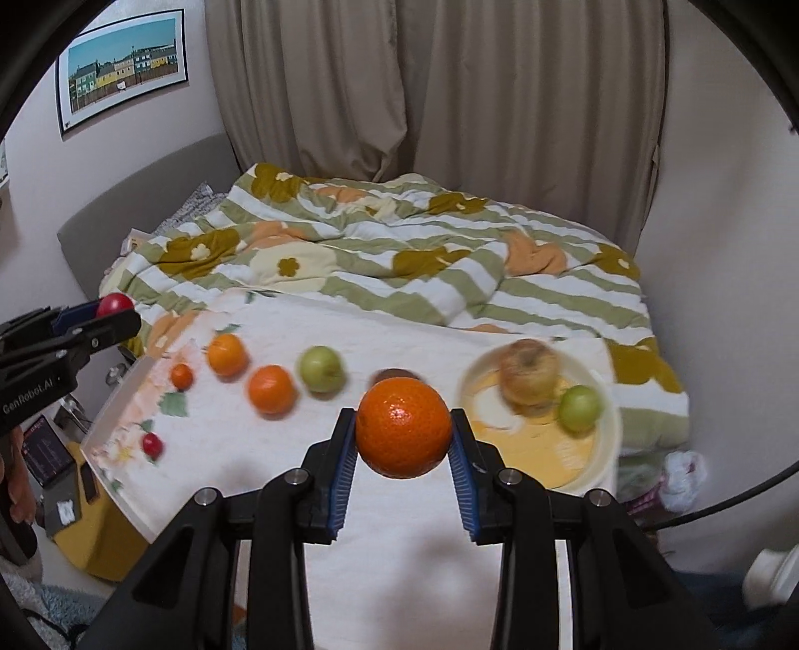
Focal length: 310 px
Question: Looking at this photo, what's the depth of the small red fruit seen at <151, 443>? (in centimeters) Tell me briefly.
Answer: The small red fruit seen at <151, 443> sits about 27.5cm away.

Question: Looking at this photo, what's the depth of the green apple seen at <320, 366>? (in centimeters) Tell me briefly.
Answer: The green apple seen at <320, 366> sits about 32.9cm away.

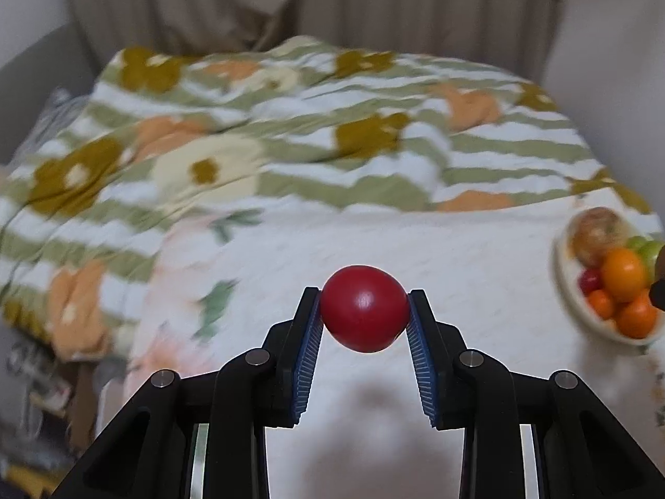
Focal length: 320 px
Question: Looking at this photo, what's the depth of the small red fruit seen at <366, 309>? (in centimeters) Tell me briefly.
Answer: The small red fruit seen at <366, 309> sits about 10.2cm away.

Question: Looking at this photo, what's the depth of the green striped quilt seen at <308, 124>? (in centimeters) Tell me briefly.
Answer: The green striped quilt seen at <308, 124> sits about 76.5cm away.

